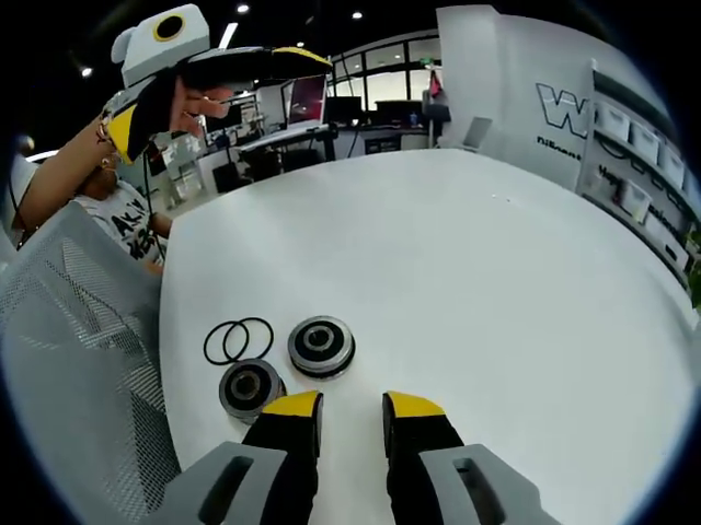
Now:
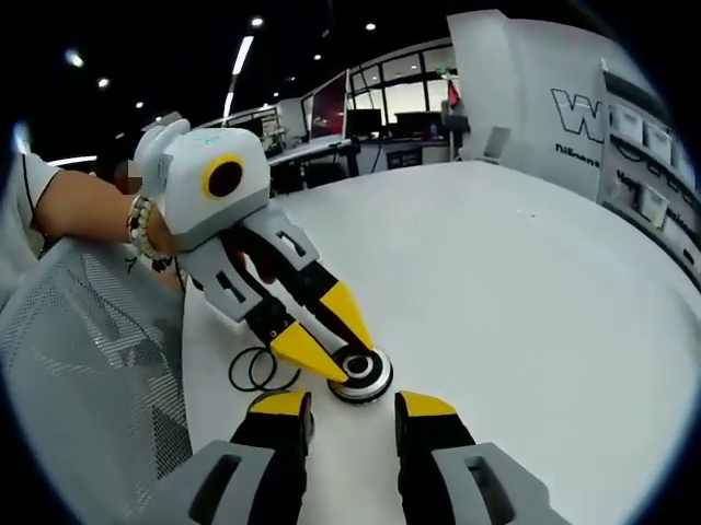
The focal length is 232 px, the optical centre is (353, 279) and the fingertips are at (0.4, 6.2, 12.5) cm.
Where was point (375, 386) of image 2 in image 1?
[335, 359]
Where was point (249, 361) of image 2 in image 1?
[223, 334]
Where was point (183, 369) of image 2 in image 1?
[160, 350]
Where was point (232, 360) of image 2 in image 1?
[207, 334]
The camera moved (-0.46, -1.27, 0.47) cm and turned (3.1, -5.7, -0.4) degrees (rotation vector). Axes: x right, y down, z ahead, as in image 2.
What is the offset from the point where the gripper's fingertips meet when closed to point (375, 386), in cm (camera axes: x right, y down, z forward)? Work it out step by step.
Match in image 1: (335, 359)
Lens distortion: too large to triangulate
Depth ≈ 12.9 cm
Right of the camera ≈ 1.3 cm
Down from the camera ≈ 6.4 cm
From the fingertips = (right, down, depth) - fingertips = (1.3, 6.4, 12.9) - (0.4, 6.2, 12.5) = (0.9, 0.2, 0.4) cm
Would closing now pinch that exact spot? yes
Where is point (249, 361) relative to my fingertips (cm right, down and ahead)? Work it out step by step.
Match in image 1: (223, 334)
Lens distortion: too large to triangulate
Depth ≈ 17.1 cm
Right of the camera ≈ -8.6 cm
Down from the camera ≈ 6.8 cm
From the fingertips = (right, down, depth) - fingertips = (-8.6, 6.8, 17.1) - (0.4, 6.2, 12.5) = (-9.0, 0.6, 4.6) cm
Would closing now pinch that exact spot? no
